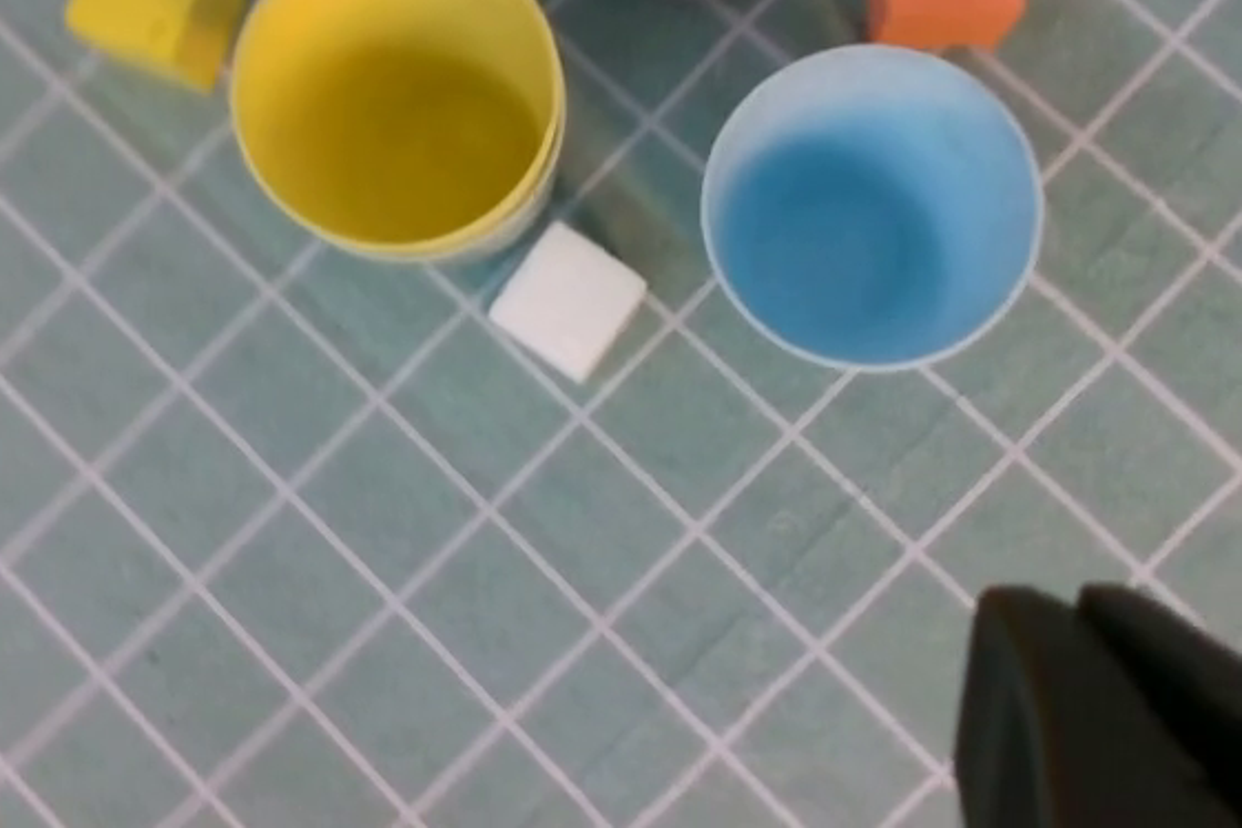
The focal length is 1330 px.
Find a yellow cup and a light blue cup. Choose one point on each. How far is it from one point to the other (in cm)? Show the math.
Yellow cup: pixel (397, 74), depth: about 37.5 cm
Light blue cup: pixel (875, 202), depth: about 39.4 cm
Gap across the image: about 14.3 cm
Depth gap = 39.4 - 37.5 = 1.9 cm
Distance = sqrt(gap across the image^2 + depth gap^2) = sqrt(14.3^2 + 1.9^2) = 14.4 cm
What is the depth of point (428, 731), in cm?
40.5
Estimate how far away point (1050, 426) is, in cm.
39.3
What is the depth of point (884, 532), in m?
0.395
